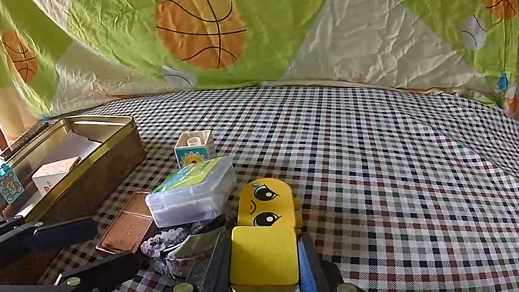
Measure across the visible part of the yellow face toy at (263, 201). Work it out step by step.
Real size ≈ 3.7 cm
Edge pixels: (239, 201), (294, 203)
Size in pixels = sqrt((294 - 239)^2 + (203 - 201)^2) = 55 px
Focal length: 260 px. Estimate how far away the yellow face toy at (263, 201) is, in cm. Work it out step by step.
Distance = focal length * real size / size in pixels = 260 * 3.7 / 55 = 17.5 cm
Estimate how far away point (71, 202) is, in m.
0.197
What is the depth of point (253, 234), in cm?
11.3
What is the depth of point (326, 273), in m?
0.088
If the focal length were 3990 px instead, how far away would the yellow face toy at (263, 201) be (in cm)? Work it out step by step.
Distance = focal length * real size / size in pixels = 3990 * 3.7 / 55 = 268.4 cm
